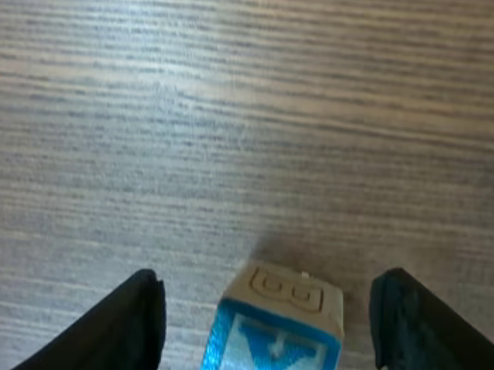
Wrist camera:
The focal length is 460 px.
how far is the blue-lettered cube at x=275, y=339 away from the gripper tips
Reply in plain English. Estimated at 1.4 cm.
